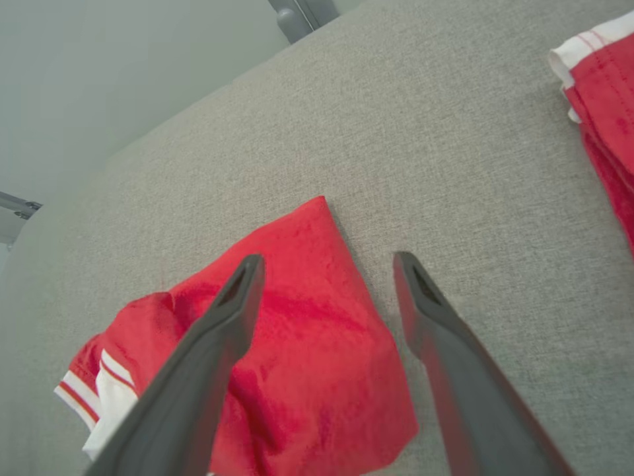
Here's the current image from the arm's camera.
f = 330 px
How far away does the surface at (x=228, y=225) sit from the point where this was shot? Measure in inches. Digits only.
10

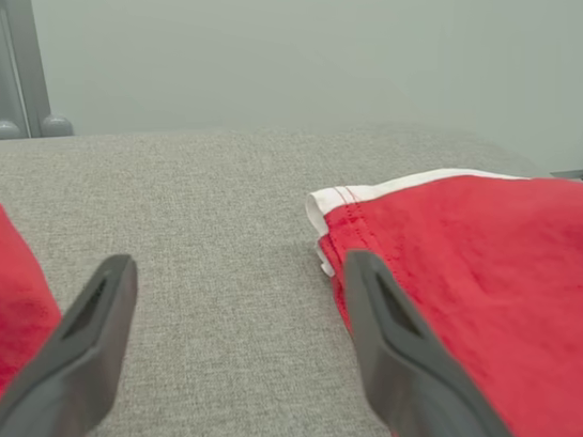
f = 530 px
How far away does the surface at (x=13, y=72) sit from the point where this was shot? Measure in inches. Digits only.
23

